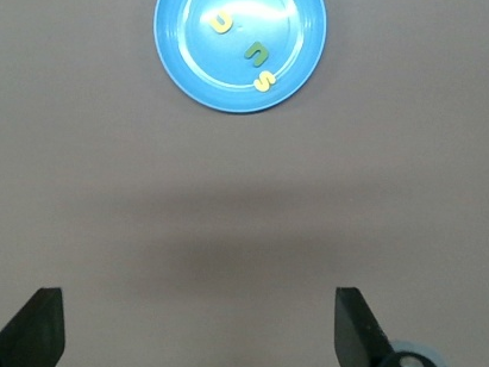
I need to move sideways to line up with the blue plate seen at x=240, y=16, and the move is 0.023 m right.
